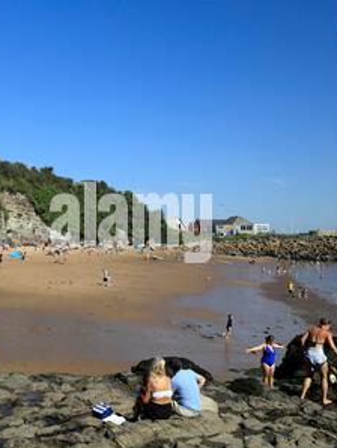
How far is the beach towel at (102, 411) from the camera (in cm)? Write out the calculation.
Opposite edges: (91, 411), (113, 411)
Physical size: about 37.2 cm
Size in pixels = 113 - 91 = 22 px
Focal length: about 480 px
Depth = focal length * physical size / size in pixels = 480 * 37.2 / 22 = 811.6 cm
